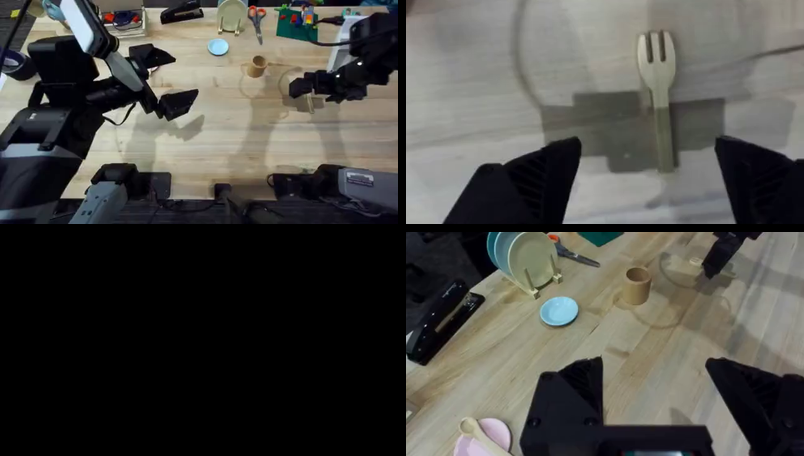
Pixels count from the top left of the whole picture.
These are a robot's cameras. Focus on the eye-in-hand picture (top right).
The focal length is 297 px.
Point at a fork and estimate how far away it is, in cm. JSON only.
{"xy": [659, 88], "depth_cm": 21.0}
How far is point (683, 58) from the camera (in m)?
0.207
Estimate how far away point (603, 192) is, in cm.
25.1
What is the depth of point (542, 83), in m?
0.209
